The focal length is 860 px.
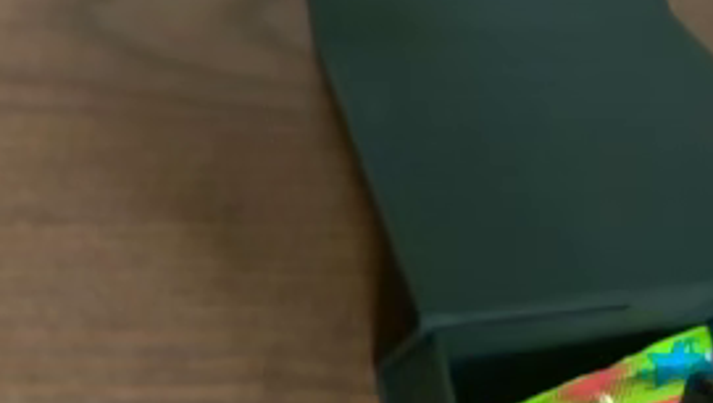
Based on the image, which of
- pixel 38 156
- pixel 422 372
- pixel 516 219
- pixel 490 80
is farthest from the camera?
pixel 490 80

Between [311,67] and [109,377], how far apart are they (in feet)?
0.580

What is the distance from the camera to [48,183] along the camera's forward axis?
37.9 cm

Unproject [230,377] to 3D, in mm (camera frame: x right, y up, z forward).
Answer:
(-54, -74, 367)

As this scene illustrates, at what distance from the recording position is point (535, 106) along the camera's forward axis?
40.3 cm

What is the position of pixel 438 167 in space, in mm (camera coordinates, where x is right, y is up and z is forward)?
(33, 15, 366)

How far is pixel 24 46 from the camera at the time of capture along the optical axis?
39.9 centimetres

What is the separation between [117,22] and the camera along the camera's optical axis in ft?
1.356

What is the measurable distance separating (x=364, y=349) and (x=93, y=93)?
0.173 metres

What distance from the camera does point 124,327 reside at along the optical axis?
1.196ft

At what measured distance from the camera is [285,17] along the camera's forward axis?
0.434 meters

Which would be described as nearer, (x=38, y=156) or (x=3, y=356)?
(x=3, y=356)

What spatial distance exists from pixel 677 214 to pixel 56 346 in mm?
261

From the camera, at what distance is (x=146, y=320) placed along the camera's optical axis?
368 millimetres

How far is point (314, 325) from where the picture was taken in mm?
382

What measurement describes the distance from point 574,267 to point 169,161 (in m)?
0.184

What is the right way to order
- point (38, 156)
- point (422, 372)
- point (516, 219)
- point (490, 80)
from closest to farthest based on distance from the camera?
point (422, 372)
point (516, 219)
point (38, 156)
point (490, 80)

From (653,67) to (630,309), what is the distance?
6.08 inches

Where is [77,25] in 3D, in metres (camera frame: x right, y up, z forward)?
(-0.139, 0.088, 0.409)

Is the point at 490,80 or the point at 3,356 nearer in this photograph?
the point at 3,356

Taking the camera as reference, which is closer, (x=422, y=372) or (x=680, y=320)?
(x=422, y=372)

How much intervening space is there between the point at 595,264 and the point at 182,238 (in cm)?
17.4

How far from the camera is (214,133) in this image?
40.3cm
